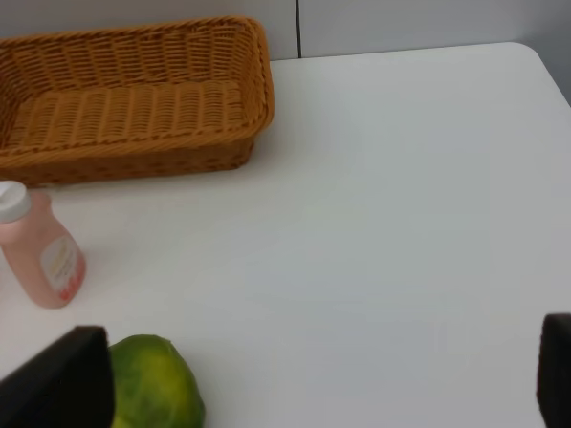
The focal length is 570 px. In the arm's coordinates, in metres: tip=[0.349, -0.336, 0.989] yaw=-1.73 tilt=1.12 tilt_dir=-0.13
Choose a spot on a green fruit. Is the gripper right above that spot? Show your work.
Green fruit: at (154, 386)
Spot straight below the gripper: below the picture
Error right in the picture: about -0.106 m
Error up in the picture: about 0.088 m
Picture right, in the arm's axes = (cos(yaw), sin(yaw)) = (cos(-1.73), sin(-1.73)) = (-0.159, -0.987)
Picture up, in the arm's axes = (-sin(yaw), cos(yaw)) = (0.987, -0.159)
Move = error right * picture right + error up * picture up = -0.106 * (-0.159, -0.987) + 0.088 * (0.987, -0.159) = (0.104, 0.091) m
Goal = tip + move = (0.349, -0.336) + (0.104, 0.091) = (0.453, -0.245) m
Distance to move = sqrt(0.104^2 + 0.091^2) = 0.138 m
Lined up (within 0.02 m)? 0.138 >= 0.02, so no
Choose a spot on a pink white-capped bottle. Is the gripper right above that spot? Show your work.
Pink white-capped bottle: at (39, 256)
Spot straight below the gripper: below the picture
Error right in the picture: about -0.205 m
Error up in the picture: about 0.188 m
Picture right, in the arm's axes = (cos(yaw), sin(yaw)) = (cos(-1.73), sin(-1.73)) = (-0.159, -0.987)
Picture up, in the arm's axes = (-sin(yaw), cos(yaw)) = (0.987, -0.159)
Move = error right * picture right + error up * picture up = -0.205 * (-0.159, -0.987) + 0.188 * (0.987, -0.159) = (0.218, 0.172) m
Goal = tip + move = (0.349, -0.336) + (0.218, 0.172) = (0.567, -0.164) m
Distance to move = sqrt(0.218^2 + 0.172^2) = 0.278 m
Lined up (within 0.02 m)? 0.278 >= 0.02, so no
